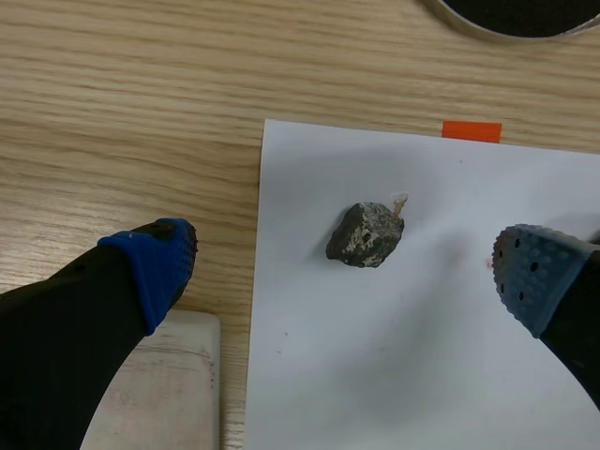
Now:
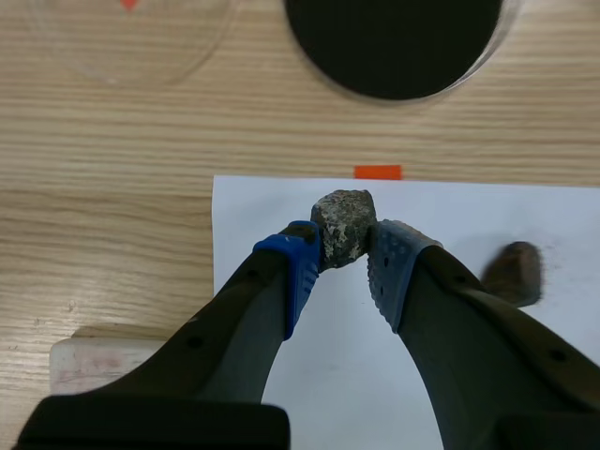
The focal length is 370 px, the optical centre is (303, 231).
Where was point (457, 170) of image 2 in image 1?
[570, 135]
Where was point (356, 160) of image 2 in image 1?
[447, 113]
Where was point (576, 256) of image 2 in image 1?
out of view
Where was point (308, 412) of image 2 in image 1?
[351, 394]
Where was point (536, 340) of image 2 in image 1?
on the gripper
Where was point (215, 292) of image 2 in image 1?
[257, 262]
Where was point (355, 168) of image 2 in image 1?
[444, 123]
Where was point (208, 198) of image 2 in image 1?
[257, 147]
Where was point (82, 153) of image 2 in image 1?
[96, 77]
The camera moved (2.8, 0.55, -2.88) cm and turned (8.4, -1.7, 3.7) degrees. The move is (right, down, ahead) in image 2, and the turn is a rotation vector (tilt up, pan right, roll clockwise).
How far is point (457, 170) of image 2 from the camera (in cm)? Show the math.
Same point in image 1: (570, 135)
Lens distortion: small
Corrected for the turn = (570, 135) rotated by (-8.4, 1.7, -3.7) degrees = (574, 173)
Disparity in x = 574 - 457 = 117 px
Pixels from centre = 574 - 303 = 271 px
Depth = (focal length · move right - pixels from centre · move ahead) / disparity = (370 · 2.8 - 271 · (-2.88)) / 117 = (1036 - (-780.48)) / 117 = 1816.48 / 117 = 15.5 cm
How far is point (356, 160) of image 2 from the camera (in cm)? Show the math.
Same point in image 1: (447, 113)
Lens distortion: small
Corrected for the turn = (447, 113) rotated by (-8.4, 1.7, -3.7) degrees = (448, 160)
Disparity in x = 448 - 356 = 92 px
Pixels from centre = 448 - 303 = 145 px
Depth = (focal length · move right - pixels from centre · move ahead) / disparity = (370 · 2.8 - 145 · (-2.88)) / 92 = (1036 - (-417.6)) / 92 = 1453.6 / 92 = 15.8 cm
